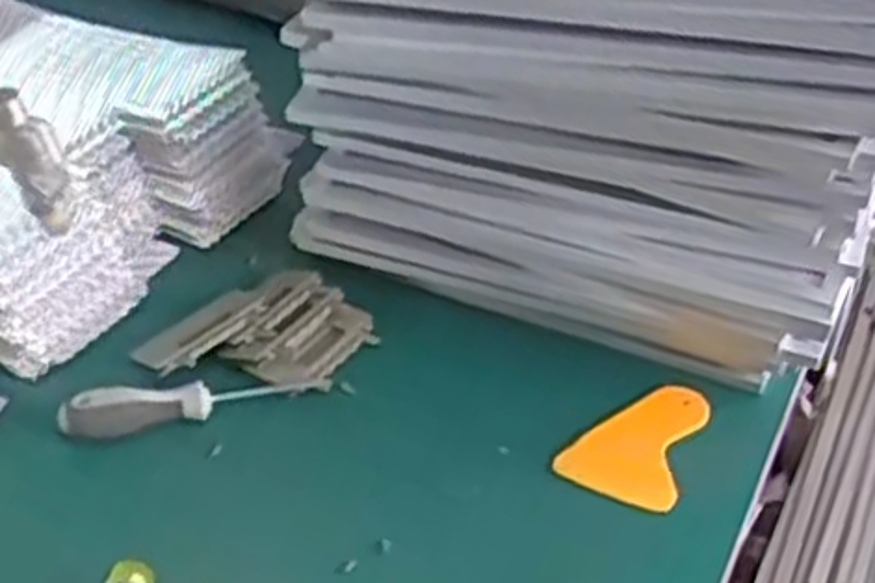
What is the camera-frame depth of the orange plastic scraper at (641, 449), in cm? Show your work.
Edge pixels: (675, 384), (626, 506)
Actual size across the line of sight ≈ 7.8 cm
Apparent size = √((675 - 626)² + (506 - 384)²) = 131 px
Focal length ≈ 1220 px
Depth = focal length · actual size / apparent size = 1220 · 7.8 / 131 = 72.6 cm
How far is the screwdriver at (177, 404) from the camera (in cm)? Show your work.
Edge pixels: (57, 420), (325, 382)
Actual size across the line of sight ≈ 16.4 cm
Apparent size = √((325 - 57)² + (420 - 382)²) = 271 px
Depth = focal length · actual size / apparent size = 1220 · 16.4 / 271 = 73.8 cm
